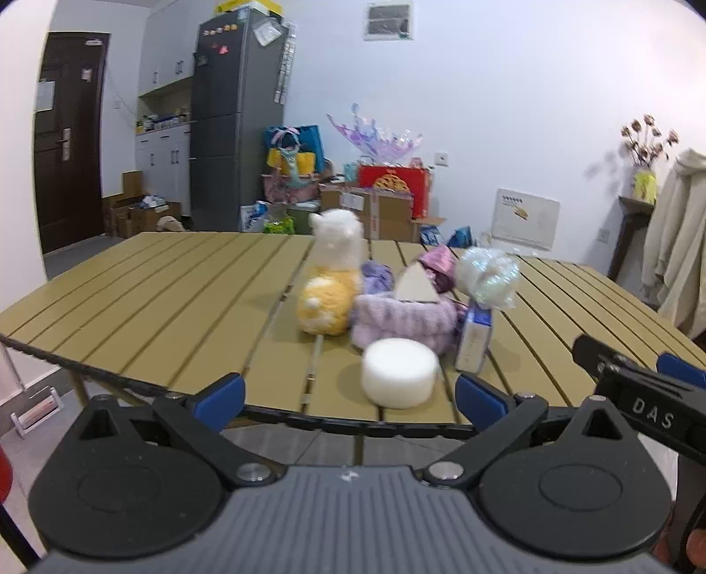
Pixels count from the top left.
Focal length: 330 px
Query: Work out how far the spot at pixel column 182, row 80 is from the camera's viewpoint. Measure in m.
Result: 2.254 m.
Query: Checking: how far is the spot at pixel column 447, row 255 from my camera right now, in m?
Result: 0.350 m.
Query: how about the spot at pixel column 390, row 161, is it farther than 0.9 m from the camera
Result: Yes.
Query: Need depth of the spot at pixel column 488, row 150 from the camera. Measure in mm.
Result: 1886 mm.
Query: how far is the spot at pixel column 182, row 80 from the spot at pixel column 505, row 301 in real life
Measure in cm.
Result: 325.3 cm.
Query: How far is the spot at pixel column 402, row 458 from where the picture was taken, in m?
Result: 0.772 m.
